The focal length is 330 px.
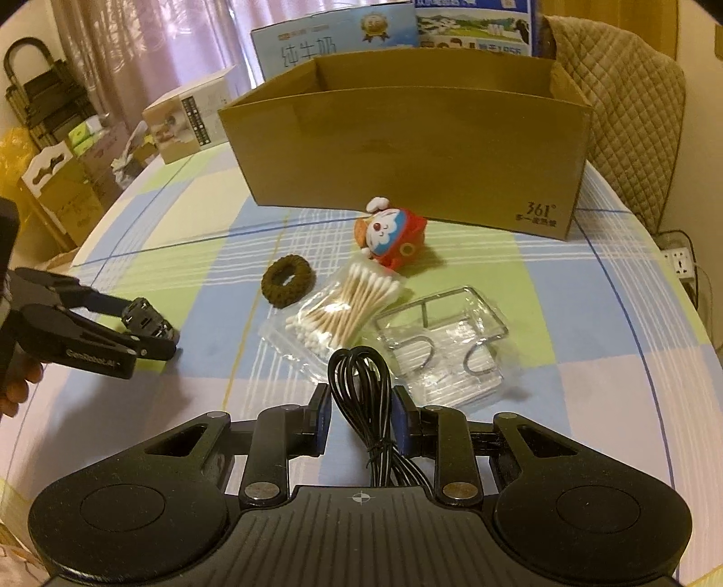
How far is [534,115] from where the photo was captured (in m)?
0.185

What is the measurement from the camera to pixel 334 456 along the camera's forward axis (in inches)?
7.20

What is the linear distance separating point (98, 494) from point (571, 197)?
0.313 meters

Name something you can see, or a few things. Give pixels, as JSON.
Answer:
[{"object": "black cable", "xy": [362, 384]}]

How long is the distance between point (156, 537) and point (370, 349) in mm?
118

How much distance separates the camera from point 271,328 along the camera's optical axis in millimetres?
253

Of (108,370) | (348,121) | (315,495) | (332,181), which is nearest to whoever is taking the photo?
(315,495)

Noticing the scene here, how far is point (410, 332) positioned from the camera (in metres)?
0.226

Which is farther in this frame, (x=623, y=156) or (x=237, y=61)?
(x=237, y=61)

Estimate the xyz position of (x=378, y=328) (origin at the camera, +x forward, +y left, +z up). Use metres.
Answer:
(0.233, -0.012, -0.010)

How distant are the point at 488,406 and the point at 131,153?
133.5cm

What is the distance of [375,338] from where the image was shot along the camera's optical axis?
22.8 centimetres

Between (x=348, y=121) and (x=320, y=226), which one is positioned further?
(x=320, y=226)

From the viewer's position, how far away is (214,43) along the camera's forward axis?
1.045 metres

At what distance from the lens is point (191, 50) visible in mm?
1052

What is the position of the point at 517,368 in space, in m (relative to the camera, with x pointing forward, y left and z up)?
(0.198, -0.100, -0.035)

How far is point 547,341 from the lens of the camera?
0.205 m

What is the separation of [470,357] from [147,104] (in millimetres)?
1903
